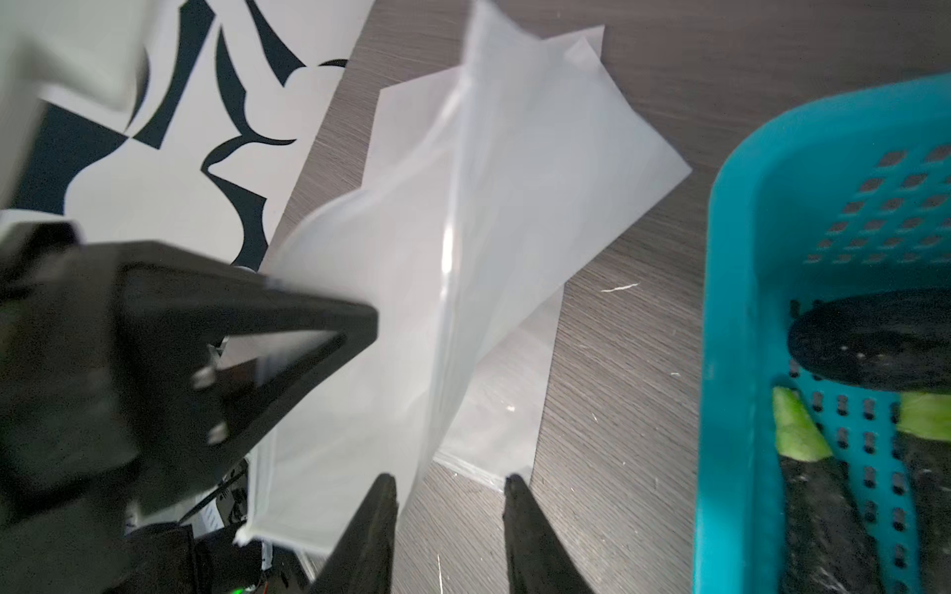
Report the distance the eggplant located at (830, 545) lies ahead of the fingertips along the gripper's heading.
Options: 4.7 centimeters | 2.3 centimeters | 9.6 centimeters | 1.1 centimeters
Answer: 2.3 centimeters
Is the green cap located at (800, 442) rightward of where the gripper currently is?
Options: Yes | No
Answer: Yes
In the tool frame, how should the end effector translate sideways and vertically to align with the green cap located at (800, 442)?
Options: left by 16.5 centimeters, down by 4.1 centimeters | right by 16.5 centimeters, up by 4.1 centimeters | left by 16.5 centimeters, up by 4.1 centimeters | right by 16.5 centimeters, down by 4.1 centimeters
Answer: right by 16.5 centimeters, down by 4.1 centimeters
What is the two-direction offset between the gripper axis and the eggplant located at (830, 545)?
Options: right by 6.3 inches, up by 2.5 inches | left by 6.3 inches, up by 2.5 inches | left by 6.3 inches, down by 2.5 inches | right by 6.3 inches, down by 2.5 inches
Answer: right by 6.3 inches, down by 2.5 inches
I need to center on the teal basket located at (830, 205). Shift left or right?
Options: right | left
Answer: right
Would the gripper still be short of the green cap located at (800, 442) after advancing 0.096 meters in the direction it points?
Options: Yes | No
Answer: No
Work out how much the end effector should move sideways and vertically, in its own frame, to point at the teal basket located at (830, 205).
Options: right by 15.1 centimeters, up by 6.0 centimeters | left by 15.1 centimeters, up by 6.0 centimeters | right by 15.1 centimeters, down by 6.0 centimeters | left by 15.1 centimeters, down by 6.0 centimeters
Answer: right by 15.1 centimeters, up by 6.0 centimeters
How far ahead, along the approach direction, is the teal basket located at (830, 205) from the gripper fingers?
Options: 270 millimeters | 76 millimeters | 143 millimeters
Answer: 76 millimeters
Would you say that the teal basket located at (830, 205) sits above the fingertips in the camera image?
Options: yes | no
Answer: yes
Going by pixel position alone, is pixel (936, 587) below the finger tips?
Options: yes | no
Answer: yes
